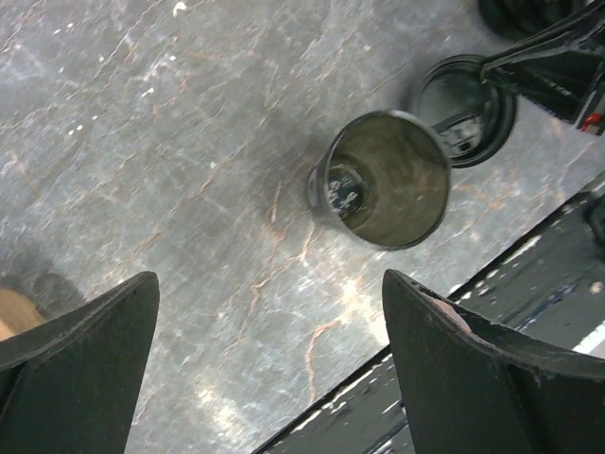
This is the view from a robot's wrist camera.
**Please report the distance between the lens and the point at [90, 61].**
~29.9 cm.

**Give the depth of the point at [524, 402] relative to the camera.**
~6.7 cm.

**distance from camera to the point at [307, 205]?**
~34.5 cm.

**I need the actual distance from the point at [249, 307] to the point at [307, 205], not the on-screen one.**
~9.7 cm.

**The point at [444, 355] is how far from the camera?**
~9.6 cm.

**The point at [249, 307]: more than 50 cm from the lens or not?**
No.

